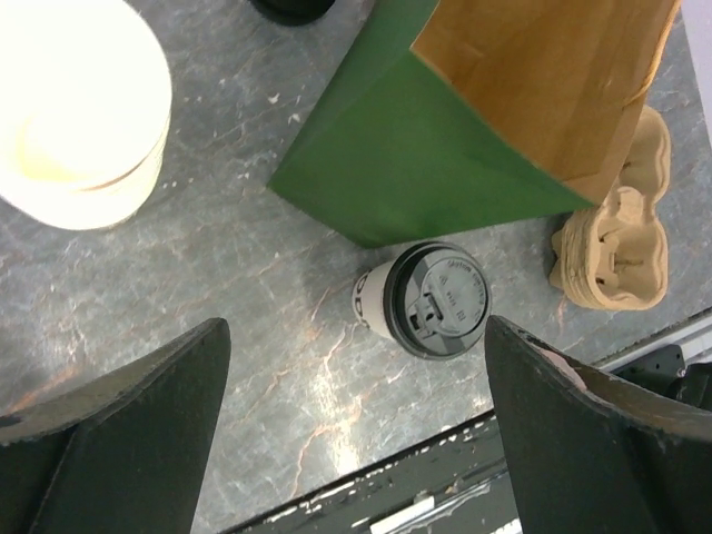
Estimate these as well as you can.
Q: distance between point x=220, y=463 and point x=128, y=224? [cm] ~21.2 cm
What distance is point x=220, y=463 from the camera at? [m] ~0.404 m
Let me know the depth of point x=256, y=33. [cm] ~43.3 cm
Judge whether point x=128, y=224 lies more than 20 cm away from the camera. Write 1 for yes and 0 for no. 1
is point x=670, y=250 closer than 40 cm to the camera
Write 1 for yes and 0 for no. 0
